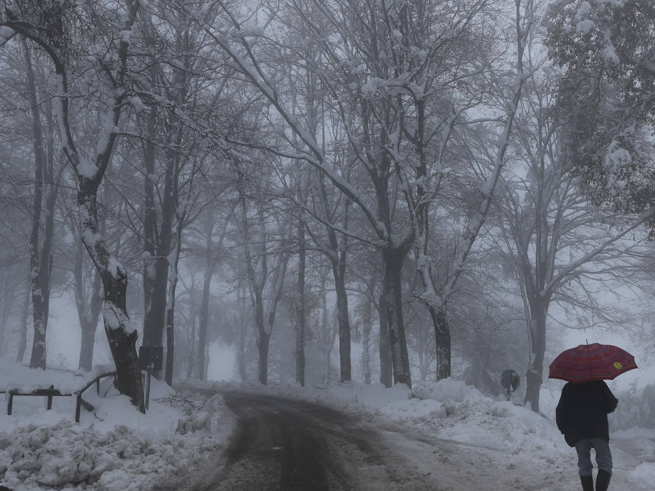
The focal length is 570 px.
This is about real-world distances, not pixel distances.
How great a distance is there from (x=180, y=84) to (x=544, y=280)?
15.2 meters

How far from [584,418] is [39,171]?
831 inches

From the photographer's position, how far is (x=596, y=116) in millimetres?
16472

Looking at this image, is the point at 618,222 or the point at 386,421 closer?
the point at 386,421

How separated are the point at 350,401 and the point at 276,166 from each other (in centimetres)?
1127

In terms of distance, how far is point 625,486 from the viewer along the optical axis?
711 cm

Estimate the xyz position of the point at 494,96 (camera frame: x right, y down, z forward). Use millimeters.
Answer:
(5274, -4721, 17591)

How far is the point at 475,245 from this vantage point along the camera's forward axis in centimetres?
2689

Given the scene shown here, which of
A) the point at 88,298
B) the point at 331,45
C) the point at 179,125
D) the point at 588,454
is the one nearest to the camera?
the point at 588,454

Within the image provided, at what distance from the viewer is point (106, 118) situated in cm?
1252

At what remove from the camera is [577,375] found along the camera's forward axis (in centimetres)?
571

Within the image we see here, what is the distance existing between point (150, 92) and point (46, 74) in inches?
484

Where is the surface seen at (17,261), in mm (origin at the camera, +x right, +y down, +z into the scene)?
(-15680, 794, 30046)

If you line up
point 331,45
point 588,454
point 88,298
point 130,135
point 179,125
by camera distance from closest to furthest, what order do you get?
point 588,454 < point 130,135 < point 179,125 < point 331,45 < point 88,298

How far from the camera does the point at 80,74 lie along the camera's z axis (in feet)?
36.7

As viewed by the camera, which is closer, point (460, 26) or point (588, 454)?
point (588, 454)

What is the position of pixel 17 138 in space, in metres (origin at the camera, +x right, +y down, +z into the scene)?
(-12.12, -4.23, 23.11)

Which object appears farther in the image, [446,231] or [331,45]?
[446,231]

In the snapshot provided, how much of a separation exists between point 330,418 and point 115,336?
554 cm

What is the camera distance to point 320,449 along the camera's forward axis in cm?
949

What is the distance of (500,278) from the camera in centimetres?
2946

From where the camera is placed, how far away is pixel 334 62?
18.3 m

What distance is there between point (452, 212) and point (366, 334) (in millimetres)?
15101
